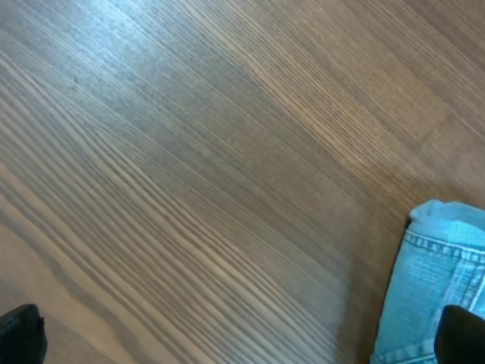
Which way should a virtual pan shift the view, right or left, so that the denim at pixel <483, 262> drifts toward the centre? right
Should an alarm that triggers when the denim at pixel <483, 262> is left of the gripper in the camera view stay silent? yes
